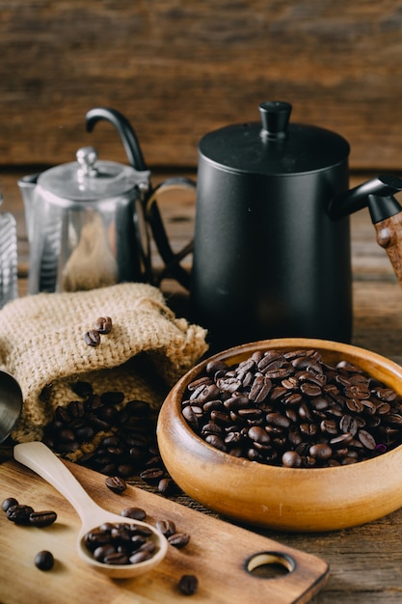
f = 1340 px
| the black kettle body width | 93 mm |
| the black kettle body max extent | 143 mm |
| the white plastic scoop located at column 85, row 509 z-depth | 698 mm |
| the kettle lid located at column 274, row 146 real-world length | 91 mm |
